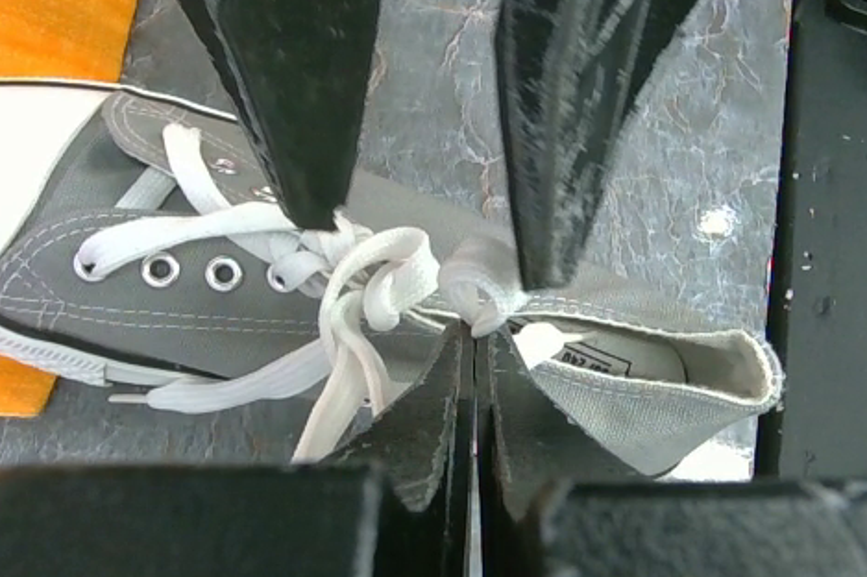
Q1. From the camera's view, is it false that the shoe is to the left of the gripper?
A1. No.

Q2. If a wipe transition reveals the image starting from the left edge, is the gripper revealed before or after the shoe?
A2. After.

